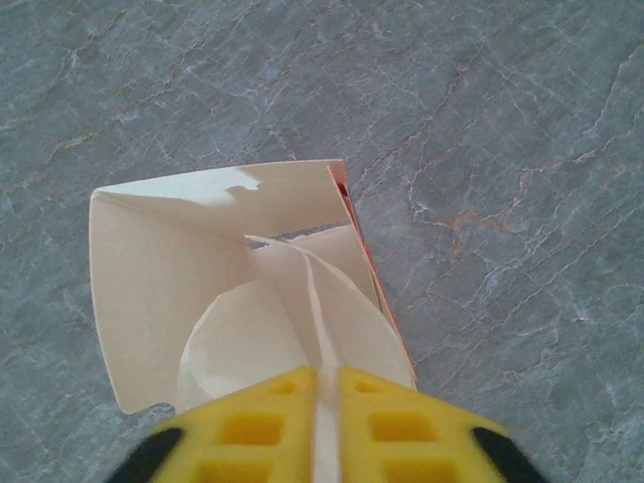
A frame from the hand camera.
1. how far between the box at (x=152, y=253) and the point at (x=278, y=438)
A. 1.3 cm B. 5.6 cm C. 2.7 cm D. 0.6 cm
B.
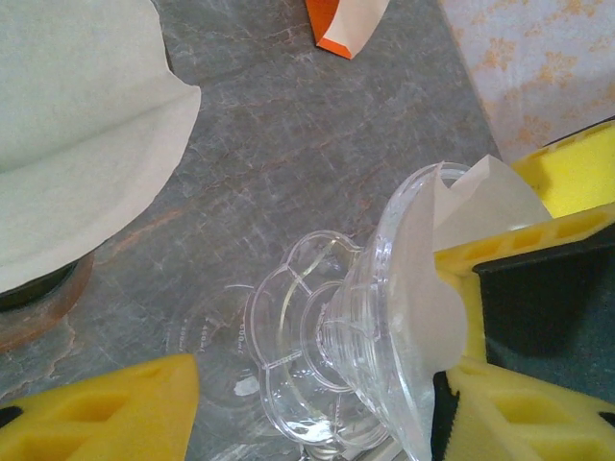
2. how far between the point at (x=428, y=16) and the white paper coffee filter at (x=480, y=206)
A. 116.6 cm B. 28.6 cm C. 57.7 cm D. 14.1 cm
C.
